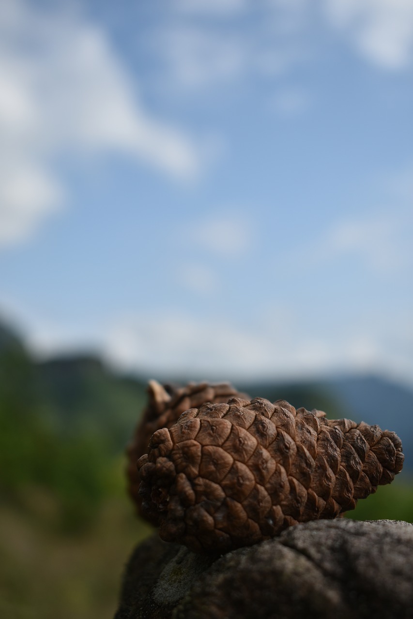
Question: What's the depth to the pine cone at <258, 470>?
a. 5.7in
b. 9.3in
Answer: b

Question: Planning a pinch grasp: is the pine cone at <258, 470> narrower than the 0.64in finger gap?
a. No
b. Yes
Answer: a

